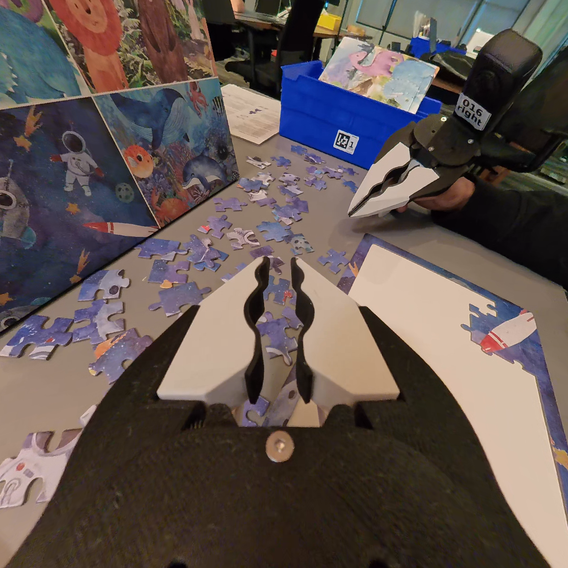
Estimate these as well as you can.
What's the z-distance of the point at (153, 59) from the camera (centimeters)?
20.7 centimeters

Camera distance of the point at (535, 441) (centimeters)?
18.5 centimeters

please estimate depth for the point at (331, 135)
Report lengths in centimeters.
44.0 centimeters

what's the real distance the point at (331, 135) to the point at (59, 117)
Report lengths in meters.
0.402 meters

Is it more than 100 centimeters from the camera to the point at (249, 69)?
yes

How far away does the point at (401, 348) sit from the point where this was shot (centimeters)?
7.8 centimeters

